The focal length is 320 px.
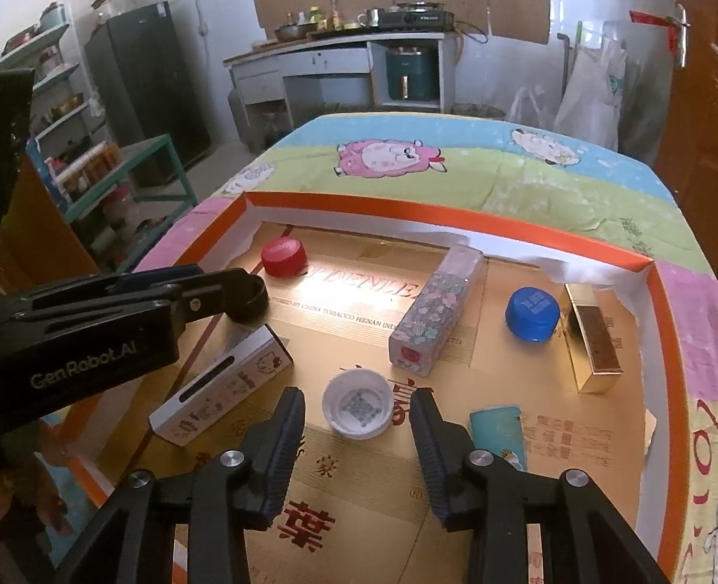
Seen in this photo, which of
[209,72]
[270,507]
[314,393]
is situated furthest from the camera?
[209,72]

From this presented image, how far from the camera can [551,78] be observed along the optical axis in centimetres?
122.4

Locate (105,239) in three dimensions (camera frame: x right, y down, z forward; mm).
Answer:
(-1508, -342, 1490)

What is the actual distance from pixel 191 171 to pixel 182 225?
2.355m

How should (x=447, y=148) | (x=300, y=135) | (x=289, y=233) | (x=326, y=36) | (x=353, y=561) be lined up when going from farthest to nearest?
(x=326, y=36) > (x=300, y=135) > (x=447, y=148) > (x=289, y=233) > (x=353, y=561)

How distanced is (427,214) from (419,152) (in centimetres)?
16.7

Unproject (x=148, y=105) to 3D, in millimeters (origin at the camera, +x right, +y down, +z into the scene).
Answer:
(-1510, -1375, 1694)

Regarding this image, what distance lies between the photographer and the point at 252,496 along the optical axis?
0.065 m

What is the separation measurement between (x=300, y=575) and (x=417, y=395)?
9.1 centimetres

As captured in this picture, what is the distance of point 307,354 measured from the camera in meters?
0.164

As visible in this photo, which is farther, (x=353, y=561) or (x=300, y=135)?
(x=300, y=135)

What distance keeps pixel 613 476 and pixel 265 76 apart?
1.936m

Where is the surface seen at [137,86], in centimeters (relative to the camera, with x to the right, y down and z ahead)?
(-154.0, -147.4, 153.9)

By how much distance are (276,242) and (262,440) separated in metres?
0.156

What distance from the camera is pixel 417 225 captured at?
0.203 m

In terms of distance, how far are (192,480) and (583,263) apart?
21.6 cm

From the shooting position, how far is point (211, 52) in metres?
1.823

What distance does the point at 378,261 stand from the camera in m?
0.206

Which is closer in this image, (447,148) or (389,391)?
(389,391)

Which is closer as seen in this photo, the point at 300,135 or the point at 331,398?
the point at 331,398

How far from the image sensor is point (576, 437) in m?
0.111

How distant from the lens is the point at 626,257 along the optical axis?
0.148 meters

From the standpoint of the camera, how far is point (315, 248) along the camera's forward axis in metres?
0.224
